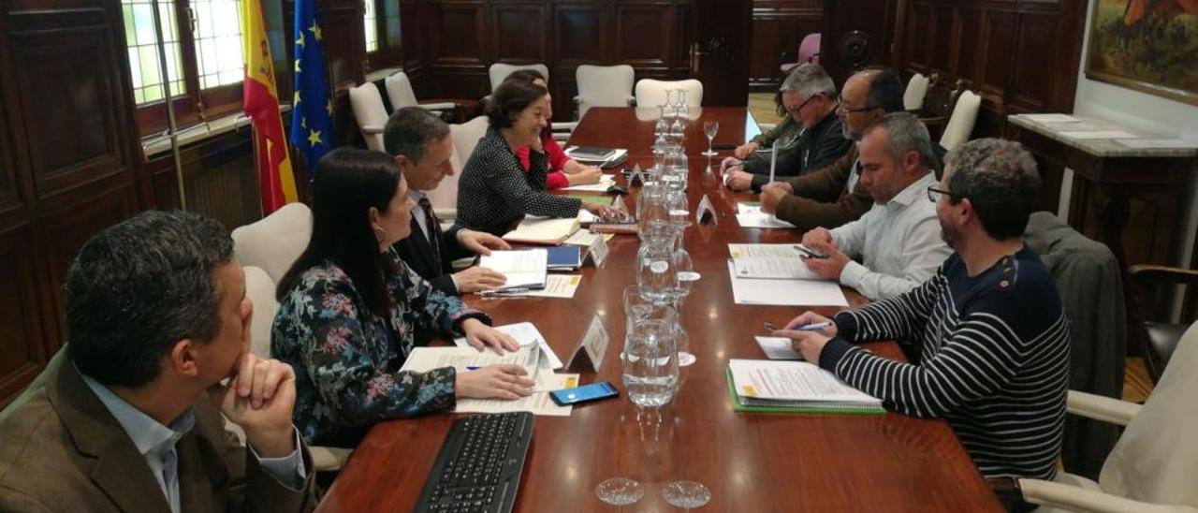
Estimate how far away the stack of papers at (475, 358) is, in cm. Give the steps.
Edges: (401, 370), (578, 377)
Physical size: about 36.9 cm
Apparent size = sqrt((578 - 401)^2 + (377 - 370)^2) = 177 px
Focal length: about 880 px
Distance from the camera = focal length * physical size / apparent size = 880 * 36.9 / 177 = 183.5 cm
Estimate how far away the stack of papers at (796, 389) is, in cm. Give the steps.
Edges: (731, 399), (881, 401)
Physical size: about 28.8 cm
Apparent size = sqrt((881 - 731)^2 + (401 - 399)^2) = 150 px
Distance from the camera = focal length * physical size / apparent size = 880 * 28.8 / 150 = 169.0 cm
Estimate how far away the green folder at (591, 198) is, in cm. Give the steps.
Edges: (565, 192), (614, 201)
Physical size: about 19.7 cm
Apparent size = sqrt((614 - 565)^2 + (201 - 192)^2) = 50 px
Distance from the camera = focal length * physical size / apparent size = 880 * 19.7 / 50 = 346.7 cm
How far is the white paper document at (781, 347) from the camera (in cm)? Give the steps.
Edges: (754, 337), (802, 358)
Physical size: about 11.4 cm
Apparent size = sqrt((802 - 754)^2 + (358 - 337)^2) = 52 px
Distance from the camera = focal length * physical size / apparent size = 880 * 11.4 / 52 = 192.9 cm
